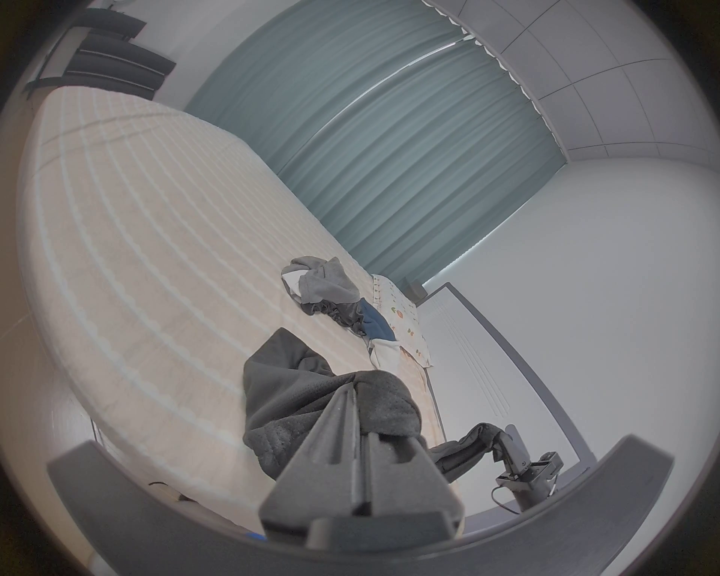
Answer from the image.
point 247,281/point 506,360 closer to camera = point 247,281
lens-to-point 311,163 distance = 1.5 metres
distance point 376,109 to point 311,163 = 0.7 metres
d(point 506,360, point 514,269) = 0.7 metres
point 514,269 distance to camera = 1.1 metres
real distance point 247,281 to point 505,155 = 2.2 metres
